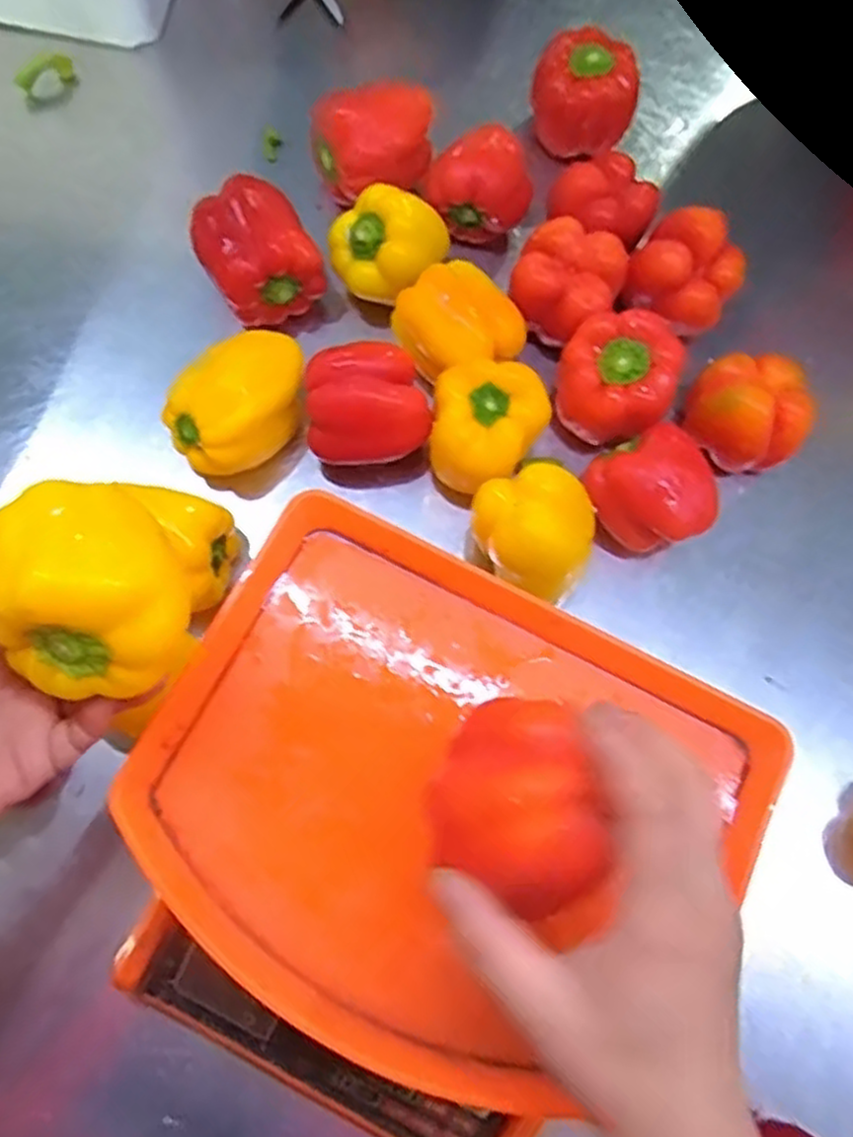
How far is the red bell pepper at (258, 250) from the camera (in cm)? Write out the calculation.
Edge pixels: (221, 186), (306, 313)
Real size ≈ 11.1 cm
Apparent size = sqrt((306 - 221)^2 + (313 - 186)^2) = 153 px
Focal length ≈ 750 px
Distance from the camera = focal length * real size / apparent size = 750 * 11.1 / 153 = 54.4 cm
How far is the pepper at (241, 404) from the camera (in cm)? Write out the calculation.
Edge pixels: (234, 335), (234, 476)
Real size ≈ 9.6 cm
Apparent size = 476 - 335 = 141 px
Distance from the camera = focal length * real size / apparent size = 750 * 9.6 / 141 = 51.1 cm
